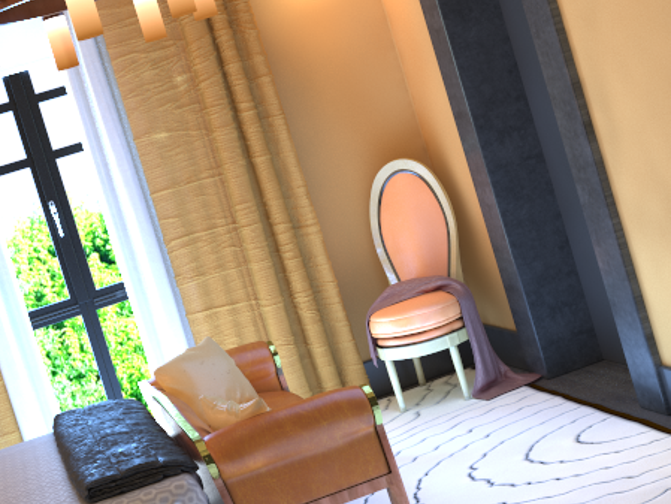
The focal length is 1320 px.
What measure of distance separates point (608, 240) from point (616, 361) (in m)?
1.16

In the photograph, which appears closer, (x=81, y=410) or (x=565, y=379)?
(x=81, y=410)

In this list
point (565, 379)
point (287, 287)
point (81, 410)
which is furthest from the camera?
point (287, 287)

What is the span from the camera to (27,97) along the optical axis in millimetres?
6613

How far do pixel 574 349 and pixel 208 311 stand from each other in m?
1.75

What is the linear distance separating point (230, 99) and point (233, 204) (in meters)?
0.52

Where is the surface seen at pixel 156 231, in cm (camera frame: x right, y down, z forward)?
(-89, -10, 651)

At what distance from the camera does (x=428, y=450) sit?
5656 millimetres

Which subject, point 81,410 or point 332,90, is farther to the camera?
point 332,90

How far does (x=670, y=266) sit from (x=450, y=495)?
1159 millimetres

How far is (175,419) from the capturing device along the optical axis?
4.69 meters

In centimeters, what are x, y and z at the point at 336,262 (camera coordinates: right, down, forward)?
(0, 5, 682)

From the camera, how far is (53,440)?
17.3 feet

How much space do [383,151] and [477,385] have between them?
133 cm

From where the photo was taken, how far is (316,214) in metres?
6.79

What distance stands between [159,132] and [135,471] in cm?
252

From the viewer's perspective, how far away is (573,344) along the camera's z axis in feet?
20.7

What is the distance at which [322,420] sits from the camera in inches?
172

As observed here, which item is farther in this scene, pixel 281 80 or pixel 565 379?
pixel 281 80

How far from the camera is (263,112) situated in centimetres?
654

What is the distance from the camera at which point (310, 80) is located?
6.75 metres

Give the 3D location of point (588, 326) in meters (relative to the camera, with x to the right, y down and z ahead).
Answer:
(1.17, 0.34, 6.32)

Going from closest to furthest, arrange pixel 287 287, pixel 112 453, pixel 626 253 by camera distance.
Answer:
1. pixel 112 453
2. pixel 626 253
3. pixel 287 287
